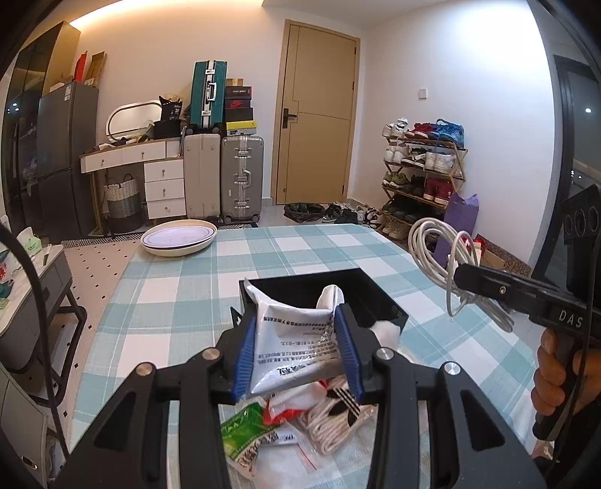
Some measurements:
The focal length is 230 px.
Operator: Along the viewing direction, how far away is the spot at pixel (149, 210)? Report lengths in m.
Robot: around 1.609 metres
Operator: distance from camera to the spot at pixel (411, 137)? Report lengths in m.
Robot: around 1.391 metres
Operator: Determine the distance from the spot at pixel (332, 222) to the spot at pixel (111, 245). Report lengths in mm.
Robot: around 1936 millimetres
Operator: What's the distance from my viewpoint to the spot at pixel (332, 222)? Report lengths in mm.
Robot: around 2105 millimetres
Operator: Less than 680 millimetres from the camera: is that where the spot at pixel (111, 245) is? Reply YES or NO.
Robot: NO
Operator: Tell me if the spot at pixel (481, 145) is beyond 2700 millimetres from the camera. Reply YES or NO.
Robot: NO
